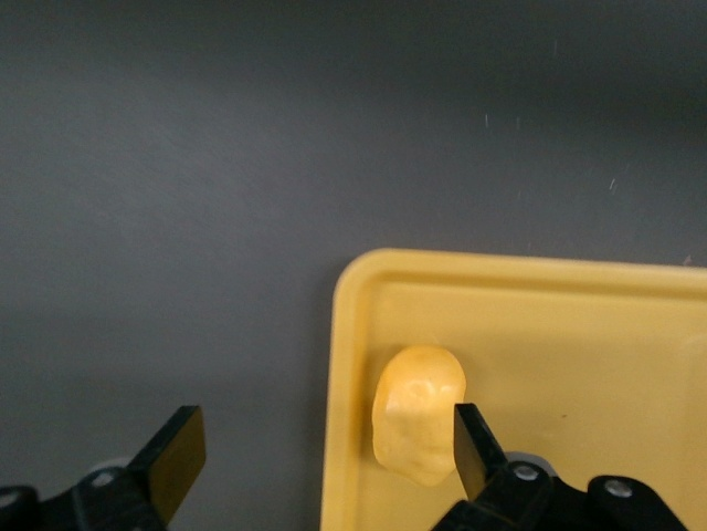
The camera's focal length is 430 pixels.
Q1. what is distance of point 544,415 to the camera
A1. Roughly 32.6 cm from the viewpoint.

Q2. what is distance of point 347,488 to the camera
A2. Roughly 30.7 cm from the viewpoint.

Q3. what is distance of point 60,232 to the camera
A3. Roughly 31.8 cm from the viewpoint.

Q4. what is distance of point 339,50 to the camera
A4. Roughly 31.5 cm from the viewpoint.

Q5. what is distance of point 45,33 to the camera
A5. Roughly 31.2 cm from the viewpoint.

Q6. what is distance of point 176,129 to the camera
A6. Roughly 31.6 cm from the viewpoint.

